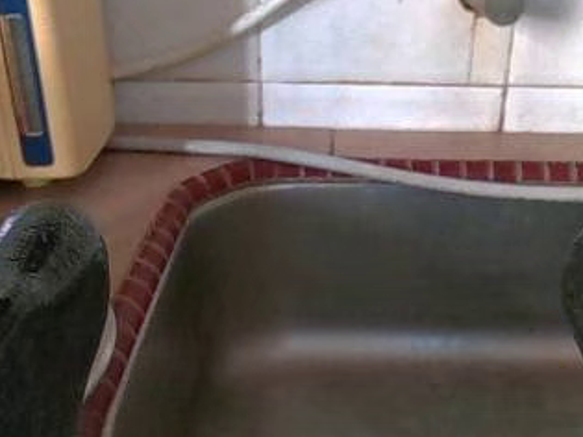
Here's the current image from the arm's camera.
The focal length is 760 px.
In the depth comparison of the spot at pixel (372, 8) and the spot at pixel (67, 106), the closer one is the spot at pixel (67, 106).
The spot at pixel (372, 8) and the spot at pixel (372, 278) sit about 8 inches from each other.
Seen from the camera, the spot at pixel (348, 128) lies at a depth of 23 inches.
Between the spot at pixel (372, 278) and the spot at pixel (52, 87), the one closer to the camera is the spot at pixel (52, 87).
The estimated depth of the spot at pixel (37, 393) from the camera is 3 inches.
